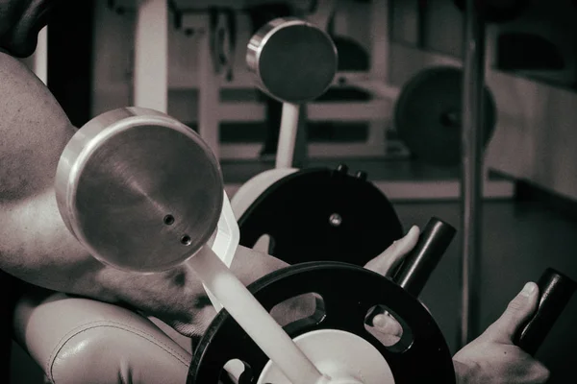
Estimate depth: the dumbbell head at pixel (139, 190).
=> 4.0 ft
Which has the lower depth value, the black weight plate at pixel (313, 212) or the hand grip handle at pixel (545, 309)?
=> the hand grip handle
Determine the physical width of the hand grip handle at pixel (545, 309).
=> 0.1 ft
